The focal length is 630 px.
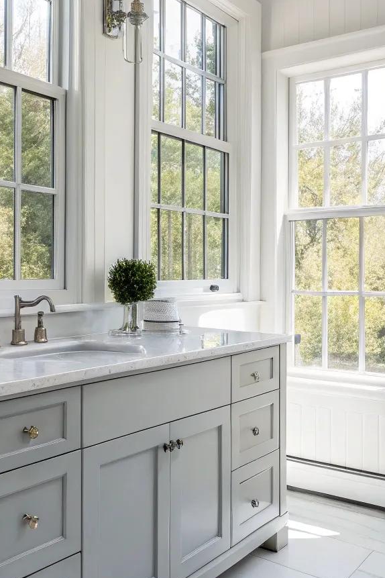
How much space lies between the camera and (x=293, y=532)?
290 centimetres

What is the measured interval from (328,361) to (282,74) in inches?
64.8

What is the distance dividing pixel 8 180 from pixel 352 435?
214 cm

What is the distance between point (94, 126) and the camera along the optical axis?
8.21ft

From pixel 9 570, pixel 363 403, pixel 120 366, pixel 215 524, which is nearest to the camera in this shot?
pixel 9 570

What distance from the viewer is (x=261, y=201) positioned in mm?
3669

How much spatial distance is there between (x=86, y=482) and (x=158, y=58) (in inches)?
81.9

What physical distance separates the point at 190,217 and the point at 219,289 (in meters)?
0.45

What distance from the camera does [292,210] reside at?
366 cm

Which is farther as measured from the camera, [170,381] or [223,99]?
[223,99]

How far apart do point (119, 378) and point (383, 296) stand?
1947mm

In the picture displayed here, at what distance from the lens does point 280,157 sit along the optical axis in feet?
11.9

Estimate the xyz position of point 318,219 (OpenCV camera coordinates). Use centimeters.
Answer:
(71, -39, 356)

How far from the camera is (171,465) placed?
2.02m

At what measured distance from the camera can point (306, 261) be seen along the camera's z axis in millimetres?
3613

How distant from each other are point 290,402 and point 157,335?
1.26 meters

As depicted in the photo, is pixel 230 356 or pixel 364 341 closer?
pixel 230 356

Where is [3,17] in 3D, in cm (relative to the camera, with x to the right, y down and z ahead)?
(-69, -100, 222)

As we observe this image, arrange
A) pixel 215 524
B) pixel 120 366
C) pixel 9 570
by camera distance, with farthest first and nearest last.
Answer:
pixel 215 524 > pixel 120 366 > pixel 9 570

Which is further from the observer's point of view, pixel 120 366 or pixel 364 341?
pixel 364 341

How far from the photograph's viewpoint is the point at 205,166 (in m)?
3.35

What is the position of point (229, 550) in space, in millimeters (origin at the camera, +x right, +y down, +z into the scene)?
(132, 943, 2354)

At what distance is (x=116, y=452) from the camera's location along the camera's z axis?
5.89 ft
